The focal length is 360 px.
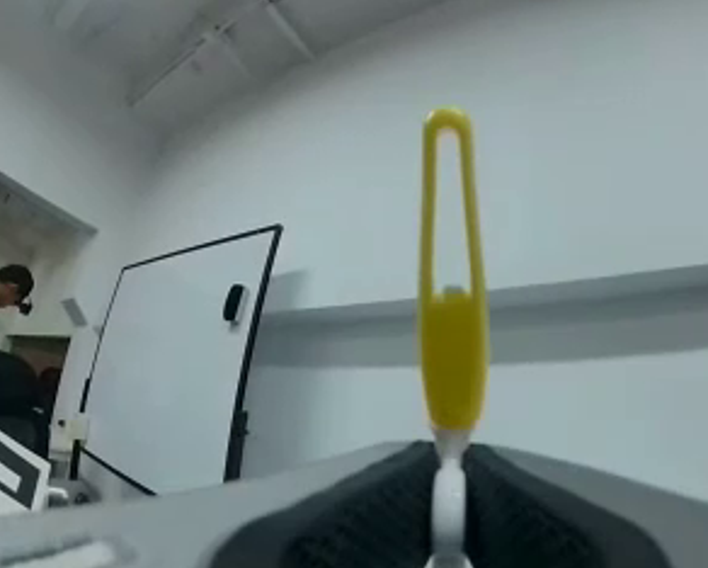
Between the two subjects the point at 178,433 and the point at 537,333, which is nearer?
the point at 537,333

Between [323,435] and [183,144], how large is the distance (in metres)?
2.43

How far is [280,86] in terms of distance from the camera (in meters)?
2.11

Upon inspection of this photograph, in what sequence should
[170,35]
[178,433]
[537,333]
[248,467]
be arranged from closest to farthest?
[537,333], [178,433], [248,467], [170,35]

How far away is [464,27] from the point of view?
137.7cm

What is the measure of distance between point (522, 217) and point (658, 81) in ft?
2.15

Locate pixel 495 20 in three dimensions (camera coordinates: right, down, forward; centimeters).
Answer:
(56.3, -115.9, 127.9)

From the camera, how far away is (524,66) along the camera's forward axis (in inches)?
42.77

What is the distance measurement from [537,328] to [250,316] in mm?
842

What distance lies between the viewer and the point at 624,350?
0.74 m

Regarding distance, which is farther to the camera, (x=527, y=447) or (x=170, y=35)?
(x=170, y=35)

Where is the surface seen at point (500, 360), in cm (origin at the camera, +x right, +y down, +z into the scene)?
(39.0, 21.6, 93.1)

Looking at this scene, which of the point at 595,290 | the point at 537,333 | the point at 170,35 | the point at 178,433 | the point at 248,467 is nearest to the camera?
the point at 595,290

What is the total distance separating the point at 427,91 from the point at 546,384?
116.7 centimetres

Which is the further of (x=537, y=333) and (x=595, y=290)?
(x=537, y=333)

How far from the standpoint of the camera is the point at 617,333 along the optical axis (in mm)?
769

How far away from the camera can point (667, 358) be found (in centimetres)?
67.4

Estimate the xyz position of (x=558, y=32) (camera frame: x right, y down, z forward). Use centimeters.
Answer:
(73.5, -97.2, 105.7)

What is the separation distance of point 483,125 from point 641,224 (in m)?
0.62

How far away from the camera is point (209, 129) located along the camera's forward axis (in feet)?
8.07

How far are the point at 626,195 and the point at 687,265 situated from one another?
244 mm

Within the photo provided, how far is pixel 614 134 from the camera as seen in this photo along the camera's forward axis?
0.80 metres

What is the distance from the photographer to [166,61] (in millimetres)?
2380
